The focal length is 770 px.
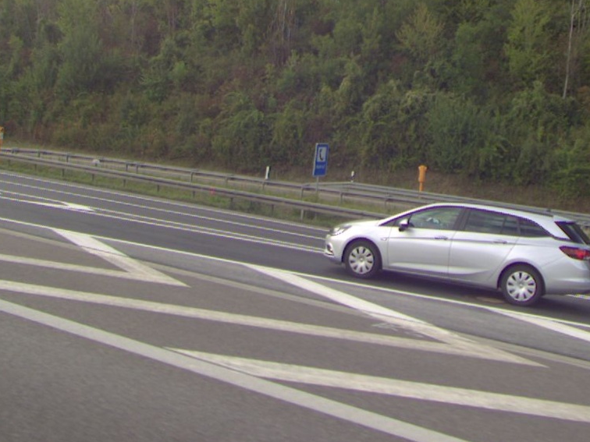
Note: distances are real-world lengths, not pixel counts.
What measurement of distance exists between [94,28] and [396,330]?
6071 centimetres

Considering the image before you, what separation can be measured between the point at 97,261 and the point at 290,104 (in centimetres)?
3911

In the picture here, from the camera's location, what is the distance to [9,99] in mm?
61304

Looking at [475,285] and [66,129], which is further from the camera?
[66,129]

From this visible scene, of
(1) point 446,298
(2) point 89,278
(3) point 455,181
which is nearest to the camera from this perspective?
(2) point 89,278

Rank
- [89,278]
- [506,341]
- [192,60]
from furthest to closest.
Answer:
1. [192,60]
2. [89,278]
3. [506,341]

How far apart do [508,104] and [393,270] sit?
3573cm

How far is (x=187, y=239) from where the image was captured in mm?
15910

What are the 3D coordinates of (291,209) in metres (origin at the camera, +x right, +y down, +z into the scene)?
(-0.13, -0.47, 32.22)

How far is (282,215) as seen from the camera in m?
29.2

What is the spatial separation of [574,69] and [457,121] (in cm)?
914

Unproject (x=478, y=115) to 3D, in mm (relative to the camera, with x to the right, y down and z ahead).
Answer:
(10837, -5980, 44927)

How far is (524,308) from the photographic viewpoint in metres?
11.6

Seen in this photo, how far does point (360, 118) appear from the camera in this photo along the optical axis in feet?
156

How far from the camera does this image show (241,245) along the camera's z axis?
15888mm

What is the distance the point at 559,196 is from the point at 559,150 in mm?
2450

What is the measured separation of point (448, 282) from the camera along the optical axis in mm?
13644

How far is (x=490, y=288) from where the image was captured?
12.2m

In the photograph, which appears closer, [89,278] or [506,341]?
[506,341]

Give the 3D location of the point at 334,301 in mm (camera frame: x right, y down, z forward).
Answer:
(538, 1031, 10355)

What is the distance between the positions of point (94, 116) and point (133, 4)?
10.9 m

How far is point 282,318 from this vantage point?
860cm
